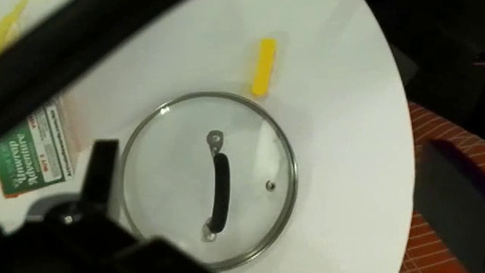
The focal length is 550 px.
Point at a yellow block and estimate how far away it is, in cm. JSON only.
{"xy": [267, 45], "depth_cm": 50.8}
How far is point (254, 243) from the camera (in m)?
0.524
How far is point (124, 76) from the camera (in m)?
0.503
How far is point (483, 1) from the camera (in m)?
1.368
